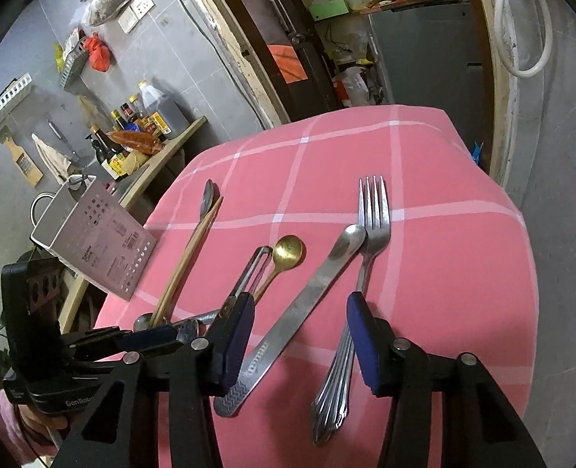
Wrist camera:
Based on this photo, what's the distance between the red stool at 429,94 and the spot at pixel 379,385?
I don't see the red stool anywhere in the frame.
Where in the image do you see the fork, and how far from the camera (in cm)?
368,232, 15.7 centimetres
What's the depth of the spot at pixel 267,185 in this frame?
I'd say 24.4 centimetres.
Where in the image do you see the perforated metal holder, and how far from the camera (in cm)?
98,240, 22.9 centimetres
